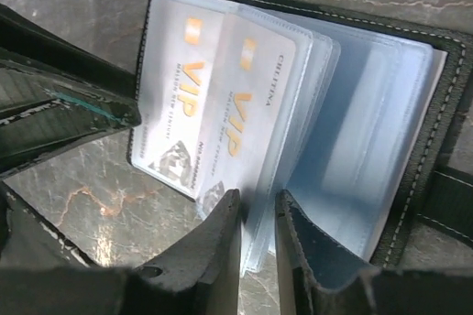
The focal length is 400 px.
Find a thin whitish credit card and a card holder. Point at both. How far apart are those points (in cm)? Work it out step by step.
Thin whitish credit card: at (184, 36), depth ≈ 18.4 cm
Card holder: at (370, 182), depth ≈ 13.7 cm
Gap in the image plane ≈ 9.8 cm
Depth gap = 18.4 − 13.7 = 4.7 cm
Straight-line distance = √(gap in the image plane² + depth gap²) = √(9.8² + 4.7²) = 10.9 cm
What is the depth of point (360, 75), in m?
0.136
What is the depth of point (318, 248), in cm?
9.0
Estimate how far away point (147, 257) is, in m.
0.242
